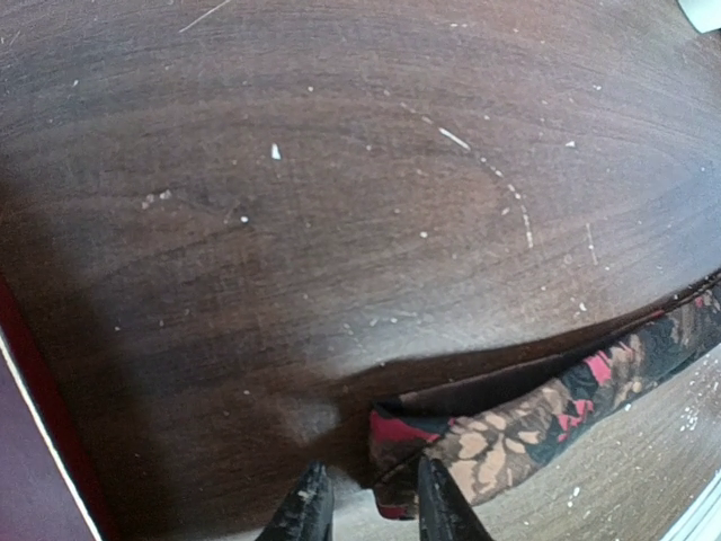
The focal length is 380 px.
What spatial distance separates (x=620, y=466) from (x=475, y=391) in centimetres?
12.0

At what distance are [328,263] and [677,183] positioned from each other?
0.218 metres

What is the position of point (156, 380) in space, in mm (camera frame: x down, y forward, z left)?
(28, 93, 61)

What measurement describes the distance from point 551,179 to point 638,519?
22.1cm

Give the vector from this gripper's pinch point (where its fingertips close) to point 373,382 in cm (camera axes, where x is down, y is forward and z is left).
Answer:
(-2.1, 2.0, 0.0)

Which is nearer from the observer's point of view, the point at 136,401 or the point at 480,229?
the point at 136,401

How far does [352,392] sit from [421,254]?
0.048 m

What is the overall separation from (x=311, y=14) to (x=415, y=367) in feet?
0.405

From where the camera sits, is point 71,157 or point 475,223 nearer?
point 71,157

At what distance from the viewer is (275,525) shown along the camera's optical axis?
2.40 inches

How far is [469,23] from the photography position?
0.126 m

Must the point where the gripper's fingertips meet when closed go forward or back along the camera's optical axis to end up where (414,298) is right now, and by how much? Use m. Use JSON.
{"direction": "forward", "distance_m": 0.024}

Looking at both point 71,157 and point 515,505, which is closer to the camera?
point 71,157

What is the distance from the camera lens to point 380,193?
0.114m

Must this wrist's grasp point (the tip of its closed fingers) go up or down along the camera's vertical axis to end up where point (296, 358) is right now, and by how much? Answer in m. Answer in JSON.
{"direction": "up", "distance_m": 0.030}

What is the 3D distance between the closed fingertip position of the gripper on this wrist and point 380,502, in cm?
2.2

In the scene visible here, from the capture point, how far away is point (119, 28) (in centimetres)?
8.6

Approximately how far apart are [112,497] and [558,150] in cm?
20.7

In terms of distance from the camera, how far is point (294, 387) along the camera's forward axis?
106 mm

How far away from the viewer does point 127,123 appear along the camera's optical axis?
89mm

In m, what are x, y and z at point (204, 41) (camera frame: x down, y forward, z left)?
(-0.076, 0.095, 0.053)

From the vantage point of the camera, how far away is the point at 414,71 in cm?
11.7

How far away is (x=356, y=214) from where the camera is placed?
0.111 metres

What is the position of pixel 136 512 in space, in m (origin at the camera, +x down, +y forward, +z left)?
(0.073, 0.088, 0.074)

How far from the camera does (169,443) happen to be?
0.306ft
